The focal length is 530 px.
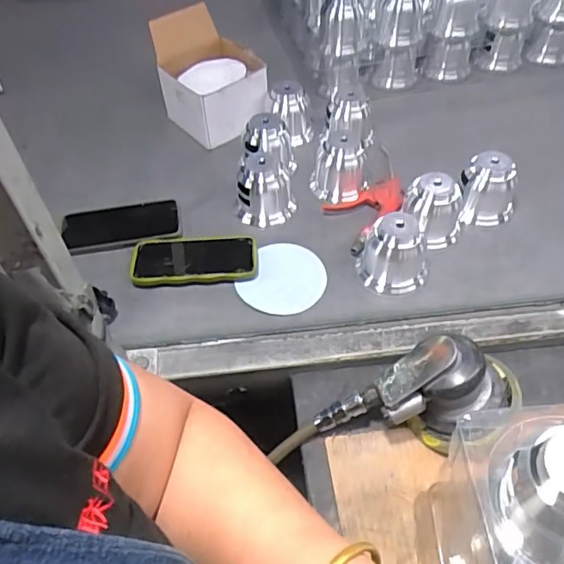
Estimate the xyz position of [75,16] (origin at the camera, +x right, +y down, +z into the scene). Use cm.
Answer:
(-51.8, -66.4, 131.7)

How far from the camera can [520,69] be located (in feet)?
3.514

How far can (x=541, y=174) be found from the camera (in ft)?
2.636

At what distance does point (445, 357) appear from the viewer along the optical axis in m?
0.512

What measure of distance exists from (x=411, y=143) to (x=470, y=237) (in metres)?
0.277

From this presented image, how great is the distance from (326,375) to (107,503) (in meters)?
0.419

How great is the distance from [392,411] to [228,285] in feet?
0.921

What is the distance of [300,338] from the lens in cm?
63.6

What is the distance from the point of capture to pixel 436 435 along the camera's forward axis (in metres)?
0.546

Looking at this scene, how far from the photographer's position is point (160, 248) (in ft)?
2.430

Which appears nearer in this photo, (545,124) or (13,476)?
(13,476)

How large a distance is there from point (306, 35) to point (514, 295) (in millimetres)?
669

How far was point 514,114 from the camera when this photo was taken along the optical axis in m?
0.904

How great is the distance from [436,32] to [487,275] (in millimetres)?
517

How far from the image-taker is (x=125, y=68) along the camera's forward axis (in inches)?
48.70

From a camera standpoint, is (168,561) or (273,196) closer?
(168,561)

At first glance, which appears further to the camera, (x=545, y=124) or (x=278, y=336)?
(x=545, y=124)

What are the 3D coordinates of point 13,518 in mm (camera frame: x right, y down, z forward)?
(-90, 79, 176)

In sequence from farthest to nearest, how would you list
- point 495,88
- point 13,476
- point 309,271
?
point 495,88, point 309,271, point 13,476

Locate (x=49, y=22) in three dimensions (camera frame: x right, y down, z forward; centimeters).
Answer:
(-58.4, -65.1, 132.2)

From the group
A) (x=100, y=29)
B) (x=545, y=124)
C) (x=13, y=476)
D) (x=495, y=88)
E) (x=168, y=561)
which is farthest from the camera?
(x=100, y=29)

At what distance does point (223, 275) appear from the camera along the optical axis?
697mm

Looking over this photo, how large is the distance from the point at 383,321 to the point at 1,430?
523 mm
